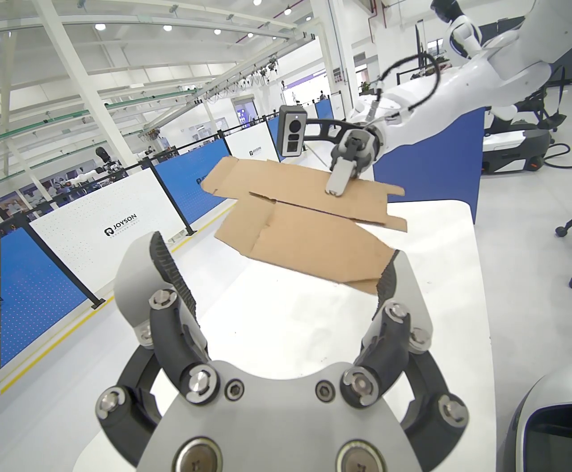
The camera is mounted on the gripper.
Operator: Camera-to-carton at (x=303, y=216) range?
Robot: I'd say 0.22 m.
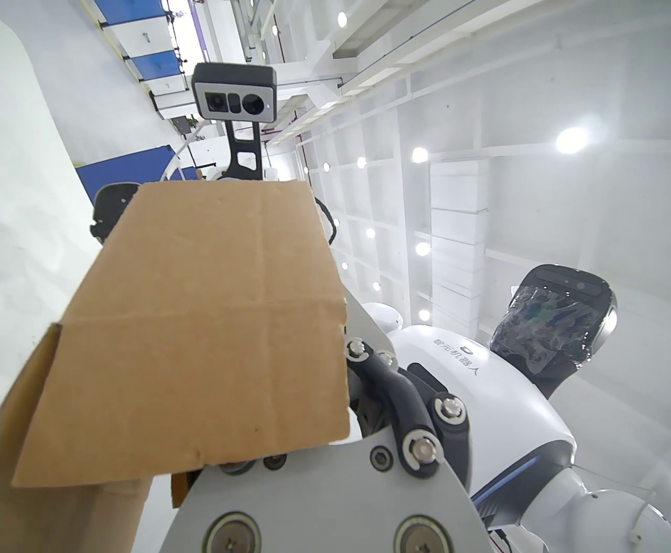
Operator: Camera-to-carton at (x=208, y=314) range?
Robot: I'd say 0.06 m.
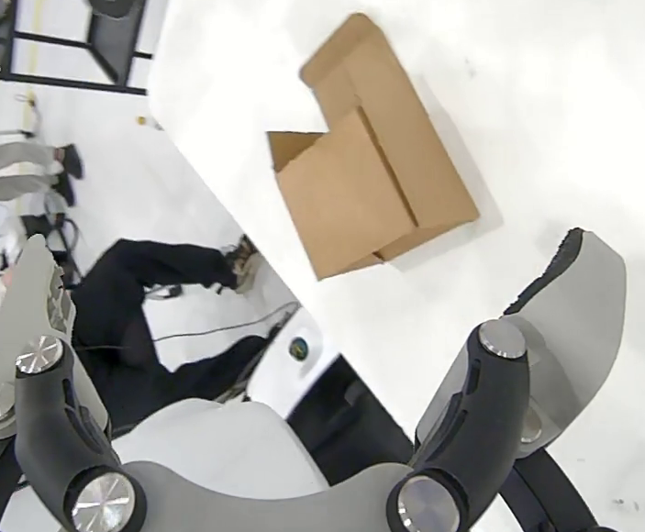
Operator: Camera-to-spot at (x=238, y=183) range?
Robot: I'd say 0.47 m.
